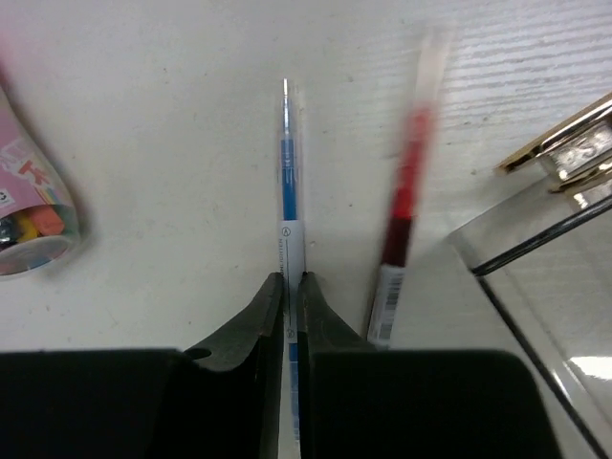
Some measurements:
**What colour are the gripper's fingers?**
Black

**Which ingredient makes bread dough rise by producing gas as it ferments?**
Yeast

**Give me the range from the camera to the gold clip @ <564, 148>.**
89 millimeters.

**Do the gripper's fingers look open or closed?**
Closed, or nearly closed

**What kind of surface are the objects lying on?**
A flat, whitish surface

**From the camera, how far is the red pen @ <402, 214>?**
140 millimeters.

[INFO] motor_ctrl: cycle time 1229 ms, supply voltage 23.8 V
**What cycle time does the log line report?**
The log line reports a cycle time of 1229 ms.

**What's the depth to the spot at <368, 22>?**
135 millimeters.

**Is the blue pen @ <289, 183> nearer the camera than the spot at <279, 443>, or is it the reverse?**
The spot at <279, 443>.

